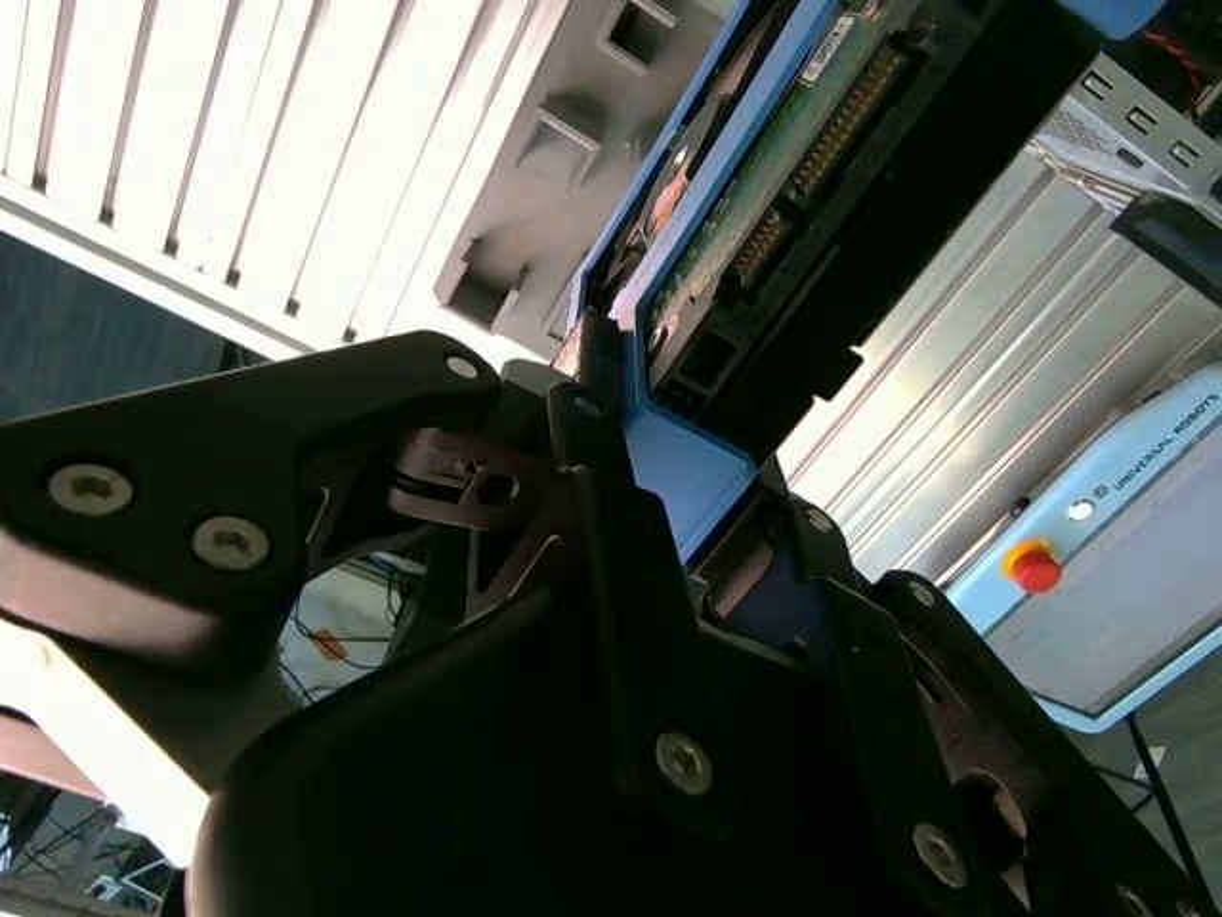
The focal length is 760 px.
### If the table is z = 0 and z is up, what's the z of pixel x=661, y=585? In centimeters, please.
Approx. 39.6 cm

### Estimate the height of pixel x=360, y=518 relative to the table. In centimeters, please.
Approx. 38.0 cm

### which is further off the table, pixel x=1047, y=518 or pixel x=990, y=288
Pixel x=1047, y=518

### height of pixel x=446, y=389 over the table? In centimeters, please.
Approx. 37.0 cm

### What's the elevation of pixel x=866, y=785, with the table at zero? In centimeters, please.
Approx. 41.4 cm

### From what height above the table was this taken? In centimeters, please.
Approx. 46.1 cm

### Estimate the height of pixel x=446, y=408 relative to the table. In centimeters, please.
Approx. 37.1 cm

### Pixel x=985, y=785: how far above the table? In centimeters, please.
Approx. 39.7 cm

